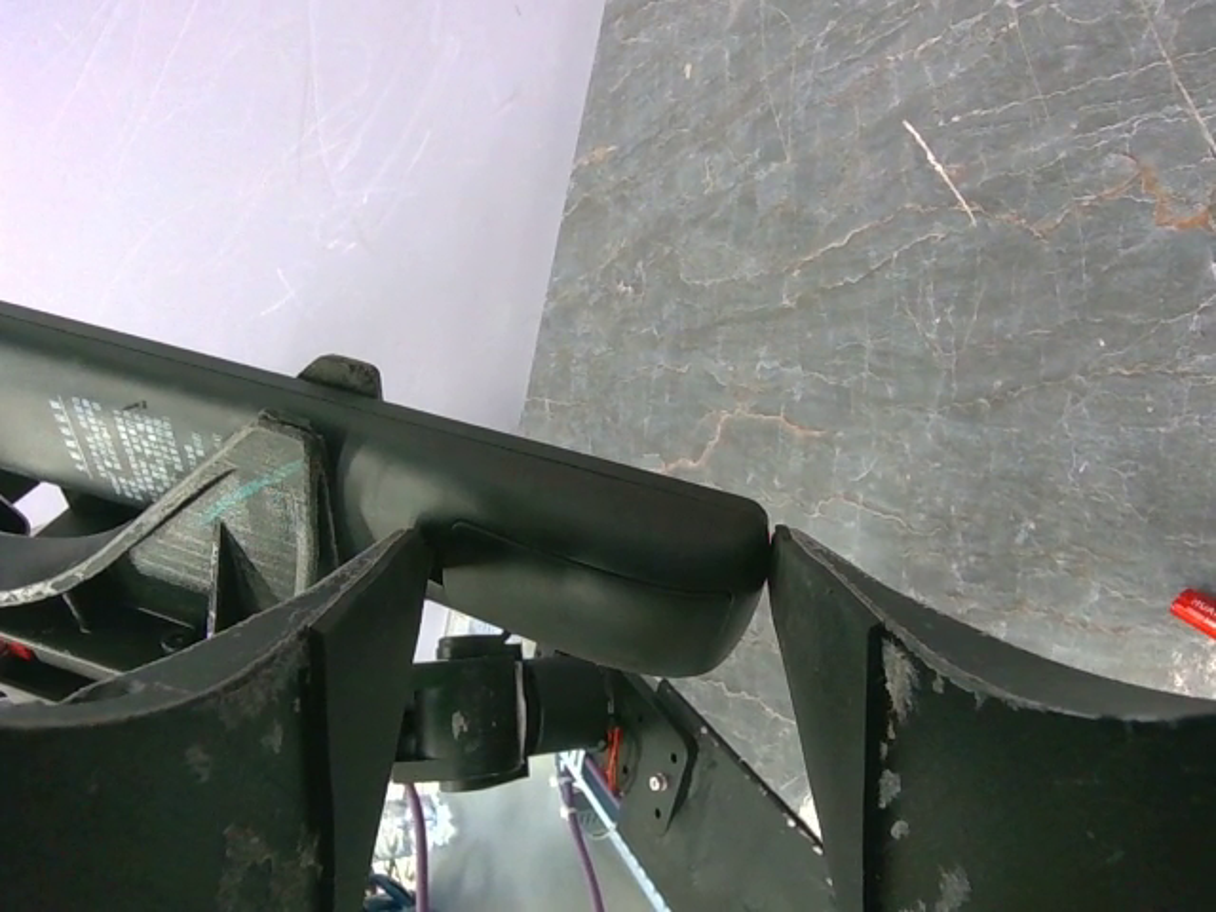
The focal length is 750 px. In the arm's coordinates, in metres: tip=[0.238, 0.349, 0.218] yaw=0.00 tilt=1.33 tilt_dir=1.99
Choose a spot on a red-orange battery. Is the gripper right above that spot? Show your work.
Red-orange battery: pixel (1192, 607)
Going straight down, the gripper lands at: (593, 548)
Gap right in the picture: about 0.025 m
Gap up in the picture: about -0.014 m
Picture right, in the arm's axes = (cos(yaw), sin(yaw)) = (cos(0.00), sin(0.00)) = (1.000, 0.000)
Picture up, in the arm's axes = (-sin(yaw), cos(yaw)) = (0.000, 1.000)
Move = gap right * picture right + gap up * picture up = 0.025 * (1.000, 0.000) + (-0.014) * (0.000, 1.000) = (0.025, -0.014) m
New position = tip + move = (0.238, 0.349) + (0.025, -0.014) = (0.263, 0.335) m
Distance to move = sqrt(0.025^2 + (-0.014)^2) = 0.029 m
Lined up (within 0.02 m)? 0.029 >= 0.02, so no
